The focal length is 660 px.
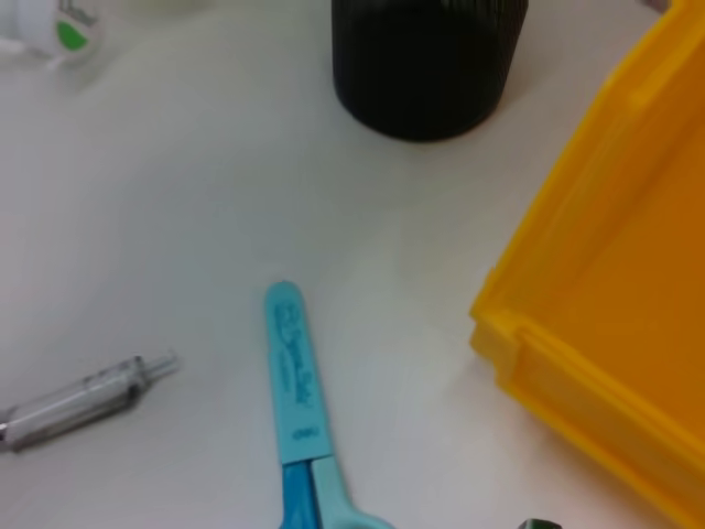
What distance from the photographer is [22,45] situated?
31.8 centimetres

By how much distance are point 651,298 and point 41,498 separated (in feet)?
0.749

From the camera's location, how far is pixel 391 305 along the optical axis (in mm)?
256

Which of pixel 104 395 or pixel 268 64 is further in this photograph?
pixel 268 64

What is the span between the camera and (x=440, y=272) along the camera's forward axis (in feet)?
0.865

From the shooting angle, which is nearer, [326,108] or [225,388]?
[225,388]

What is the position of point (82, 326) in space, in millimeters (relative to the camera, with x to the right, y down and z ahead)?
(-103, 23, 250)

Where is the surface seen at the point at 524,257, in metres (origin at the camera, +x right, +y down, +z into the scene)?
(0.045, -0.002, 0.181)

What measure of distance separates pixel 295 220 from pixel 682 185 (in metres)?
0.163

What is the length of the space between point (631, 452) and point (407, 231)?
4.71 inches

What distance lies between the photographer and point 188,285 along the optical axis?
259mm

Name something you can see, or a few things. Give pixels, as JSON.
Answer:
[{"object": "black mesh pen holder", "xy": [424, 61]}]

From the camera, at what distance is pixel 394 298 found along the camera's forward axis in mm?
258

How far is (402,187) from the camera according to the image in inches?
11.14

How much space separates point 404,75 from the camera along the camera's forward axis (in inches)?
10.50

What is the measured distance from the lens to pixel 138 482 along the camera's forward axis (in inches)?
8.81

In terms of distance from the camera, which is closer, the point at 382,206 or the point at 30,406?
the point at 30,406

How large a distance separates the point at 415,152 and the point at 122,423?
0.526 ft
